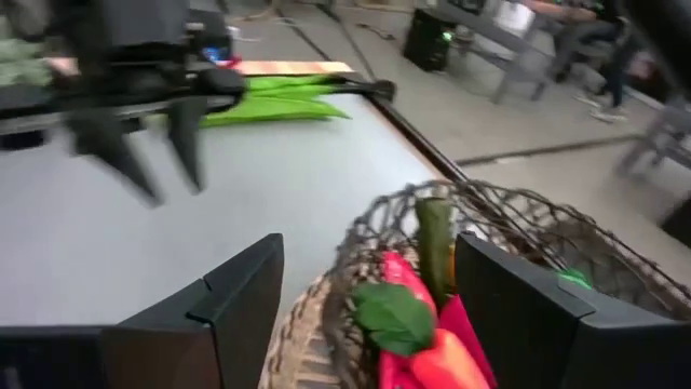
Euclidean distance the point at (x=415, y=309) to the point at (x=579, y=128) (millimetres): 3537
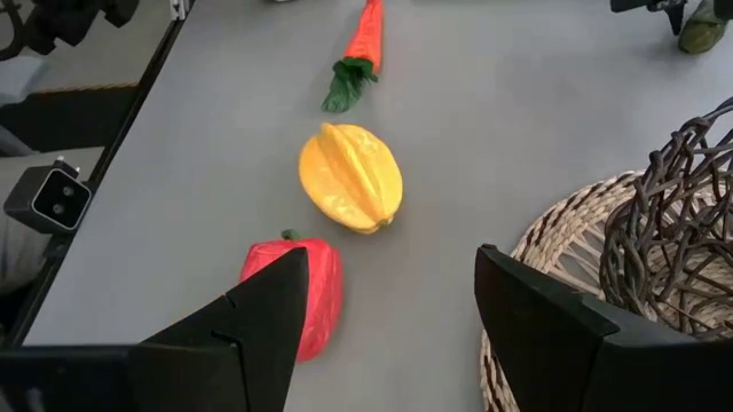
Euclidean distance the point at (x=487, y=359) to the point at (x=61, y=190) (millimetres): 370
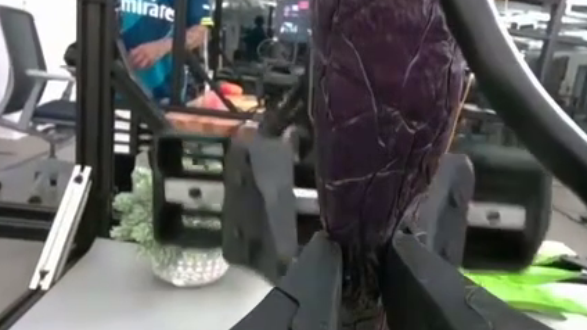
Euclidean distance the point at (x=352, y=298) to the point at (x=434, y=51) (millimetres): 55
